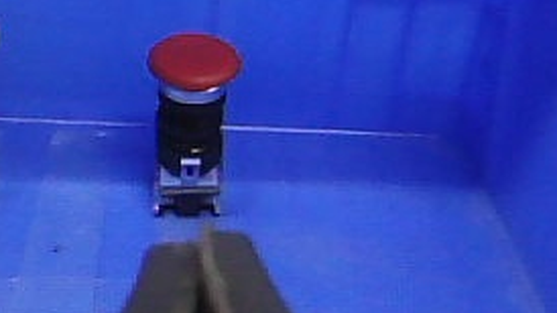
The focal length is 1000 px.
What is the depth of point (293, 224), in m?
0.44
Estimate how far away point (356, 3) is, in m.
0.47
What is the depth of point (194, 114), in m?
0.41
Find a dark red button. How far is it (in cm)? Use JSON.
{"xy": [194, 61], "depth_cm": 41.0}
